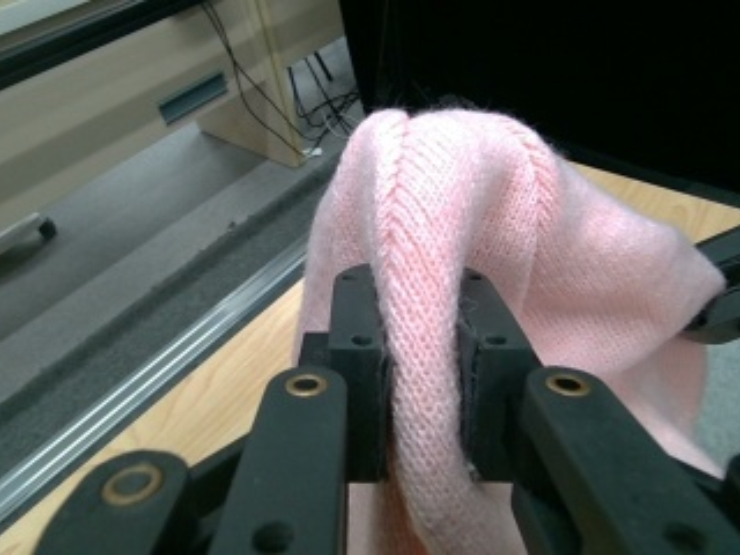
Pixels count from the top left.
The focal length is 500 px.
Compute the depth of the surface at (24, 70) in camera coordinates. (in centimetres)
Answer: 73.5 cm
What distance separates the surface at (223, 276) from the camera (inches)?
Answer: 53.9 in
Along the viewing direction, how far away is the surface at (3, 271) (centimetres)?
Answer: 150.1 cm
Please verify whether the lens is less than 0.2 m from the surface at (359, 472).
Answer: yes
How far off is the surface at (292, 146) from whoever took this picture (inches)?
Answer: 64.9 in
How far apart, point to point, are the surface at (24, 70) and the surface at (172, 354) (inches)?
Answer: 26.8 in
